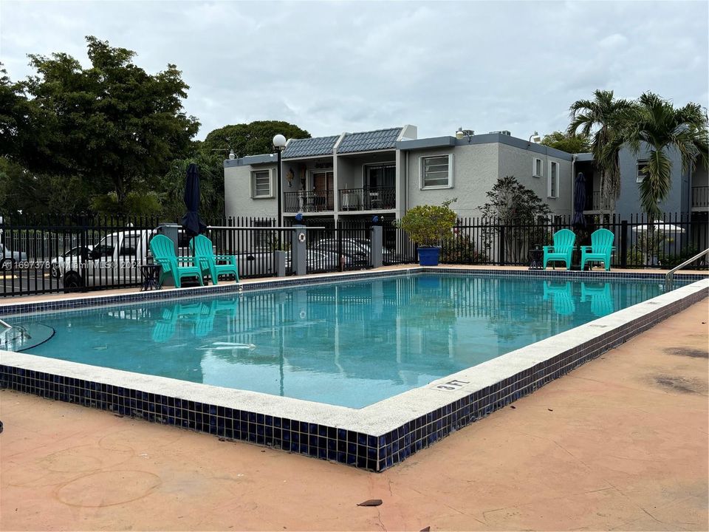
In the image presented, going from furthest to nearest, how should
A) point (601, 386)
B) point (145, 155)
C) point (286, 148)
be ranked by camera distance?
point (286, 148) → point (145, 155) → point (601, 386)

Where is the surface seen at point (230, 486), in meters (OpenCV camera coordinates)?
(-0.62, 1.10, 3.09)

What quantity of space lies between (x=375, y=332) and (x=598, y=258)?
11136 mm

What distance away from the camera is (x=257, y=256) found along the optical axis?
16734mm

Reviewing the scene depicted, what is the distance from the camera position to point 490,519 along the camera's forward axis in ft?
8.93

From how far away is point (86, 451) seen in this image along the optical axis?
3.62 metres

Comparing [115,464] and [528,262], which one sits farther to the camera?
[528,262]

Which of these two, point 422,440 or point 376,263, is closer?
point 422,440

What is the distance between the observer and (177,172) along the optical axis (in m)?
34.4

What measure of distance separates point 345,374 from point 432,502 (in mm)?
2856

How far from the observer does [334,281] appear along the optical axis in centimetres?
1642

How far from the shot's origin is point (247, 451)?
3.59m

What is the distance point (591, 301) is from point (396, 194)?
15.8 m

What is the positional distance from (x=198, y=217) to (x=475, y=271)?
28.6 feet

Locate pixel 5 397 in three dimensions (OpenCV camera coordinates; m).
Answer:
(-2.74, 1.03, 4.85)

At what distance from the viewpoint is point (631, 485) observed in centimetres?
308

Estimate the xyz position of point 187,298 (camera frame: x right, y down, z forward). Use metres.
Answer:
(-3.34, 0.64, 12.41)

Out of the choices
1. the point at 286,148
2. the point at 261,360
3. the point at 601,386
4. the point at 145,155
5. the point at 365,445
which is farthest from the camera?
the point at 286,148

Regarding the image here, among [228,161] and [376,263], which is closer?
[376,263]

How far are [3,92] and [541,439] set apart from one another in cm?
2226

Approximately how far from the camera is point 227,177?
32312 millimetres

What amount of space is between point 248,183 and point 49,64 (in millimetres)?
10446

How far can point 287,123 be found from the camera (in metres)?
54.7
